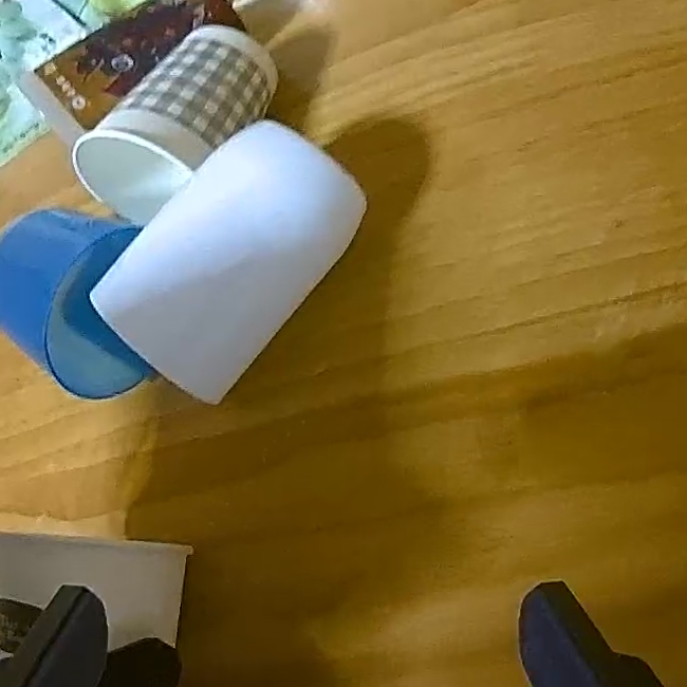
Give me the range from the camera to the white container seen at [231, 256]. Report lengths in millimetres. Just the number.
203

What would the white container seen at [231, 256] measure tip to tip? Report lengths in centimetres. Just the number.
8.9

